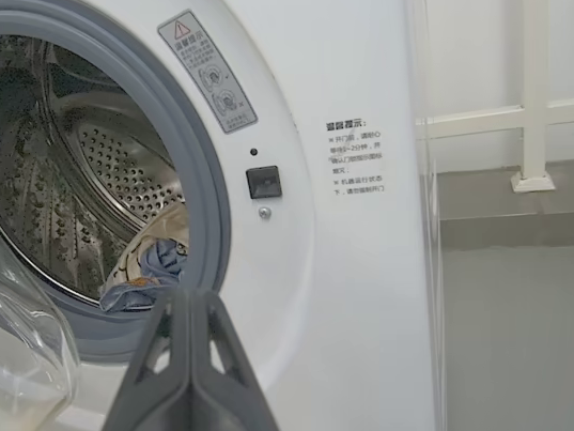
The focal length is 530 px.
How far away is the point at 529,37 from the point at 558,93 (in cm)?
12.9

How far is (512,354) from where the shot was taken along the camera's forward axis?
0.82 meters

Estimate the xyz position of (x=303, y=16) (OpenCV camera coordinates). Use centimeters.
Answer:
(0.8, -10.7, 28.8)

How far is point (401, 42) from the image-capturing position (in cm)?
28.6

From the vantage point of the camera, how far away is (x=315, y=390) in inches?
15.60

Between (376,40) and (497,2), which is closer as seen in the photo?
(376,40)

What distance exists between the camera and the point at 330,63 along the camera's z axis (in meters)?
0.29

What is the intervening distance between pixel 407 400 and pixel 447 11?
2.757ft

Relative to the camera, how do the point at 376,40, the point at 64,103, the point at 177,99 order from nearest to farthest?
1. the point at 376,40
2. the point at 177,99
3. the point at 64,103

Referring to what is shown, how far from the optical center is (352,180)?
32.1cm

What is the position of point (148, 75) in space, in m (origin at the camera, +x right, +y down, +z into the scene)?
(-0.090, -0.092, 0.332)

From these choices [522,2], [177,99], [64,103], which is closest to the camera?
[177,99]

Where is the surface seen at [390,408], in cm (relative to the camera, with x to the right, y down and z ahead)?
(7.1, 13.6, 38.7)

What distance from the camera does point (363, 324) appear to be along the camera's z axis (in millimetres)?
363

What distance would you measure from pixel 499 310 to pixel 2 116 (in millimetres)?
802

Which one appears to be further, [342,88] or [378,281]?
[378,281]

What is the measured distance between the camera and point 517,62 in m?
1.04

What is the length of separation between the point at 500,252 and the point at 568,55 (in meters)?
0.37

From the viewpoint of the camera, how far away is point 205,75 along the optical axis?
328 mm

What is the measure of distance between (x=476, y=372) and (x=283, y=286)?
520 mm

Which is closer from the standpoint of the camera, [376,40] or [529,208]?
[376,40]

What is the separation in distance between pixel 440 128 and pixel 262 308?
770mm

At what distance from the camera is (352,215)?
0.33 m
